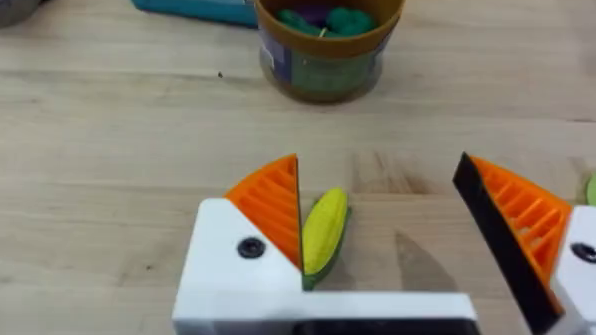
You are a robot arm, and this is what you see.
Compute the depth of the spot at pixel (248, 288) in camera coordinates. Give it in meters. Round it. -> 0.10m
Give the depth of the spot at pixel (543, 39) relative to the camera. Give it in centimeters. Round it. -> 29cm
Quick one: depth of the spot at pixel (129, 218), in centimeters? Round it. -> 26cm
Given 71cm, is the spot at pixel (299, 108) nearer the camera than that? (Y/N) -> Y
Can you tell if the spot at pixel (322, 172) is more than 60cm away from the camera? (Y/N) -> N
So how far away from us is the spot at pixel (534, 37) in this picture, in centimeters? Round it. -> 29cm
